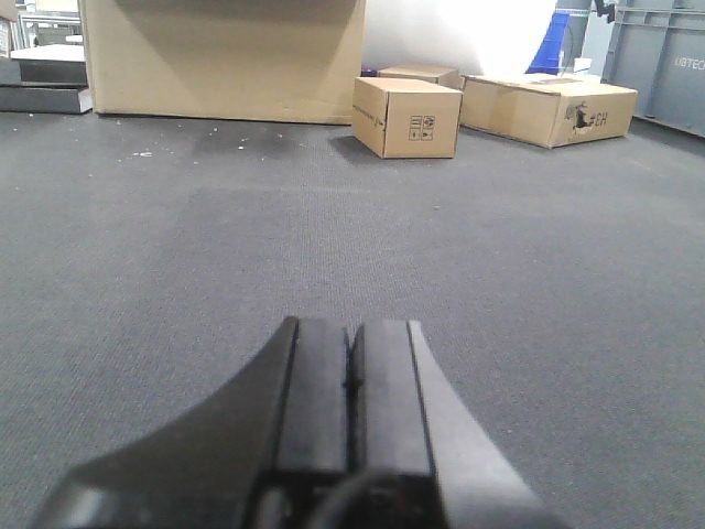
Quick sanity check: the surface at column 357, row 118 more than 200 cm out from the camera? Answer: no
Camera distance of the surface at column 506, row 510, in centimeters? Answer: 6 cm
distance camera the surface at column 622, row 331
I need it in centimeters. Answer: 39 cm
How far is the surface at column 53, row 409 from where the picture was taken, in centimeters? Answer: 28 cm
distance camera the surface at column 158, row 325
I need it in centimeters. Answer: 36 cm
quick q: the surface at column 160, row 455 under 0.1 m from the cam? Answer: yes
